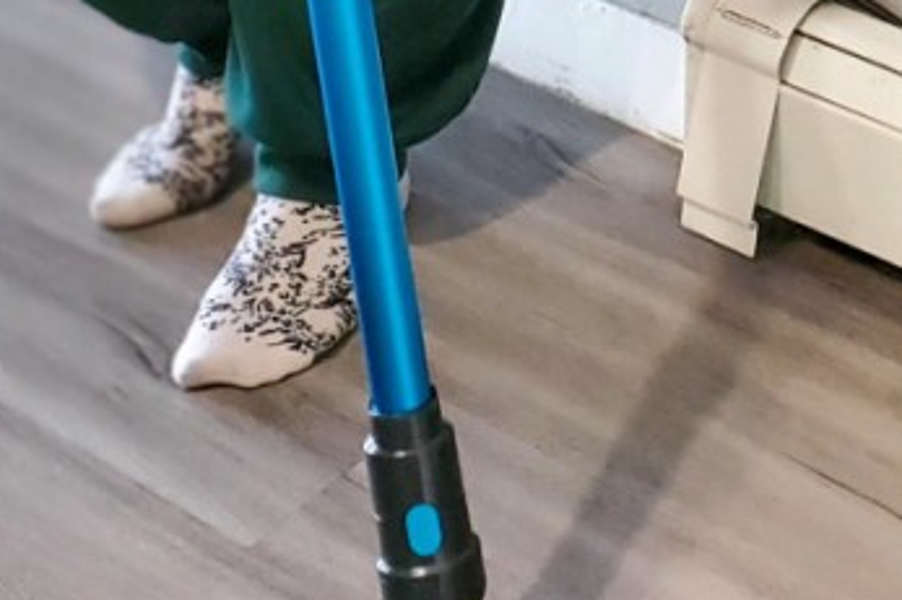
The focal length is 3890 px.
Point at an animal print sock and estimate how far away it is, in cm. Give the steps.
Position in the image: (274, 302)
Endpoints: (209, 385), (336, 206)
Span in the image = sqrt((336 - 209)^2 + (385 - 206)^2) = 219 px
Physical span ≈ 15.0 cm
Depth = focal length * physical span / span in the image = 3890 * 15.0 / 219 = 266.4 cm
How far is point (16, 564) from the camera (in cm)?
248.3
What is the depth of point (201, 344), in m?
2.619
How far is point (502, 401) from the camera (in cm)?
260.6
